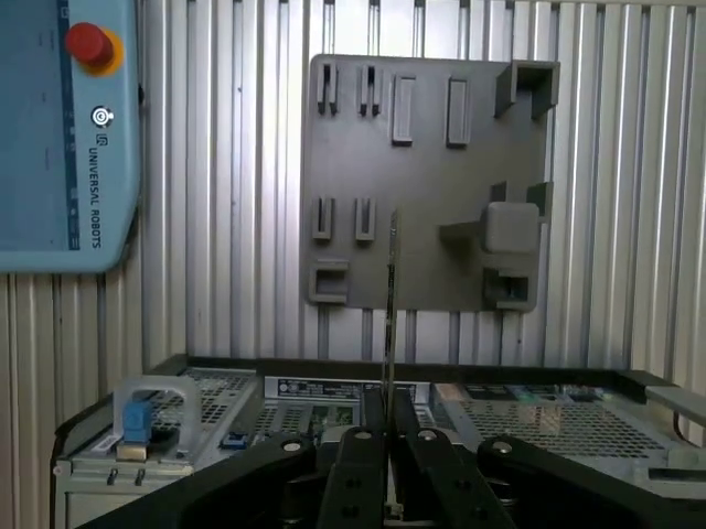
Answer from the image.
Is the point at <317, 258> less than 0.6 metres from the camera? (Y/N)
Y
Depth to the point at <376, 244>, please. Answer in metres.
0.379 metres
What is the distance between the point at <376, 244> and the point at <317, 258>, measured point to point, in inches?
2.1 inches
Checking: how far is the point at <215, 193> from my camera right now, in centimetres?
38.3 centimetres
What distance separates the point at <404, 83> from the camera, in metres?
0.362 metres
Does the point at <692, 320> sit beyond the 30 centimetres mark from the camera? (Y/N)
Y
